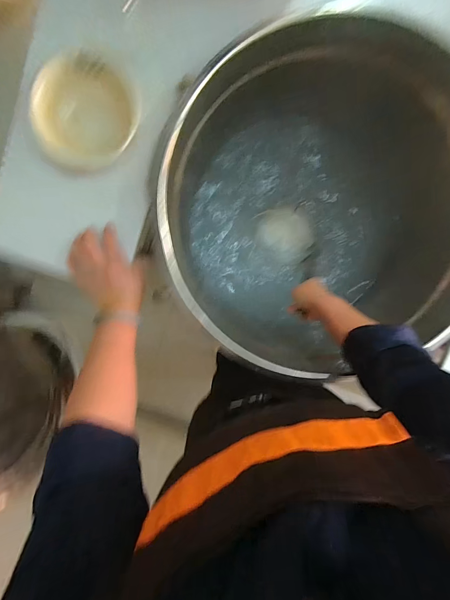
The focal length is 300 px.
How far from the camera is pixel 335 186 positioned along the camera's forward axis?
0.735 meters

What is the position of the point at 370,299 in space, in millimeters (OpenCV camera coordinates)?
(370, -1, 755)

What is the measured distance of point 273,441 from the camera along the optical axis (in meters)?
0.245

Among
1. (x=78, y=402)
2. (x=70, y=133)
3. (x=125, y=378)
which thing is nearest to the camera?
(x=78, y=402)

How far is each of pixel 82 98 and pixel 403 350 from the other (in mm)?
546

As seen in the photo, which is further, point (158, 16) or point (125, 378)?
point (158, 16)

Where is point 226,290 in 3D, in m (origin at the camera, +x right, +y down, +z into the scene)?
(0.004, -0.023, 0.732)

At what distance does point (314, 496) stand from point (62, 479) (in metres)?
0.227

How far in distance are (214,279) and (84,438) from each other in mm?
489

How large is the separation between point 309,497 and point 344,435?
6.6 cm

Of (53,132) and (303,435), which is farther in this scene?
(53,132)

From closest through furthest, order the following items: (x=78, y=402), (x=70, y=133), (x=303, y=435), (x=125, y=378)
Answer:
(x=303, y=435), (x=78, y=402), (x=125, y=378), (x=70, y=133)

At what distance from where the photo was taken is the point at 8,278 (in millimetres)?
1199

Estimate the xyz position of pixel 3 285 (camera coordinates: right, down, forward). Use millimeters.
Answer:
(-885, -58, 1183)

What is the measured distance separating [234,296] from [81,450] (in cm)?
49.6

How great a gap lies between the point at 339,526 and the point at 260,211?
66.7cm

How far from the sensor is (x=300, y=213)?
727 millimetres

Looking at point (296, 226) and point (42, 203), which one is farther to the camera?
point (296, 226)

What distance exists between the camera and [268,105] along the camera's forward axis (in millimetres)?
665

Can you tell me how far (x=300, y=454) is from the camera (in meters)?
0.225

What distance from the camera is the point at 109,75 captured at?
1.378 feet

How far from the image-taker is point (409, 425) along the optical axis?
33.8cm

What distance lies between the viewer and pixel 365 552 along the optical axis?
160mm
